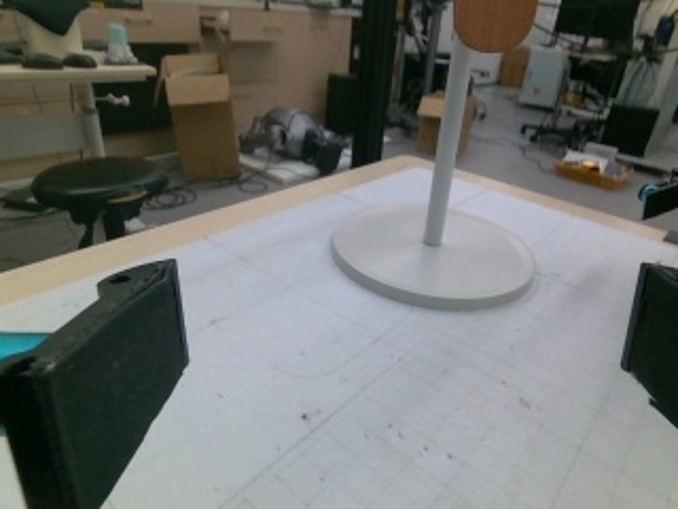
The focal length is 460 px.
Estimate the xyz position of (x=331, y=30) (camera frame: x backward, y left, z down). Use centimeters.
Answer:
(-321.2, 5.0, -156.4)

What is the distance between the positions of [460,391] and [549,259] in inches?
9.65

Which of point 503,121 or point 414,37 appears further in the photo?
point 503,121

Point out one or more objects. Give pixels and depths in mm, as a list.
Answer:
- wooden spatula (492,22): 358 mm

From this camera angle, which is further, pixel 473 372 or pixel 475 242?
pixel 475 242

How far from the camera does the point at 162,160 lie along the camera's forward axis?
2.654 m

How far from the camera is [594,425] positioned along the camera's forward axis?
289 mm

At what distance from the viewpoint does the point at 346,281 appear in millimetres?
427

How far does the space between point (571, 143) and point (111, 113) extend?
3.095 meters

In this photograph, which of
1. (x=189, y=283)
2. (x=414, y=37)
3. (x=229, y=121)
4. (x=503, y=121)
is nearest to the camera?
(x=189, y=283)

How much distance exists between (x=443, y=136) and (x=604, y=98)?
424.8 cm

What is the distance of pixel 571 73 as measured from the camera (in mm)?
3971

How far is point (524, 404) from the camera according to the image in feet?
0.992

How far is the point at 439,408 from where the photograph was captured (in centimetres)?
29.6

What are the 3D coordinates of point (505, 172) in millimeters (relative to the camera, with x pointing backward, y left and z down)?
(-2773, -1019, -500)

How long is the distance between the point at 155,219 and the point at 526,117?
12.142ft

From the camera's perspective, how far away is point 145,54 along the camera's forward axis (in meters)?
2.478

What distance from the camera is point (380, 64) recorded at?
1.422m
